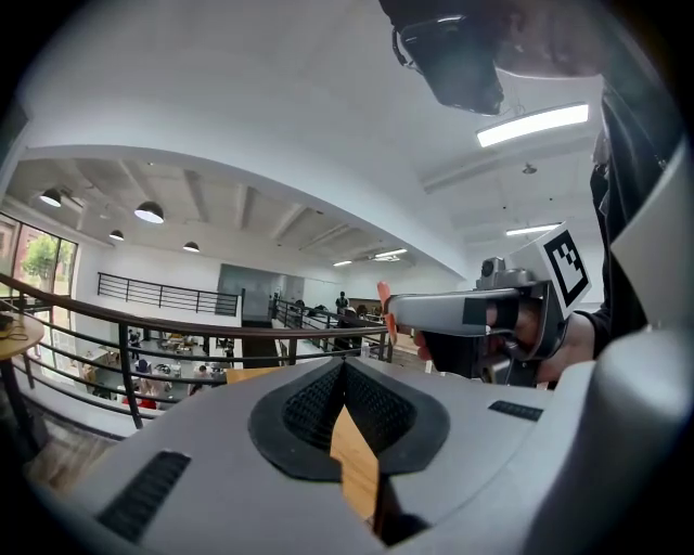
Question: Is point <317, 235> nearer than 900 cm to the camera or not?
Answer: yes

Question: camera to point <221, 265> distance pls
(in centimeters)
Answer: 490

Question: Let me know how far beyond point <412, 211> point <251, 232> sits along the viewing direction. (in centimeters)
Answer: 316

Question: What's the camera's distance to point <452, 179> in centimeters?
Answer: 202

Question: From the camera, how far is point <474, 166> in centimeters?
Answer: 169

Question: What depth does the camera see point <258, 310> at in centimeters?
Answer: 566

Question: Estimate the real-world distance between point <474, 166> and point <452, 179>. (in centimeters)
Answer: 38

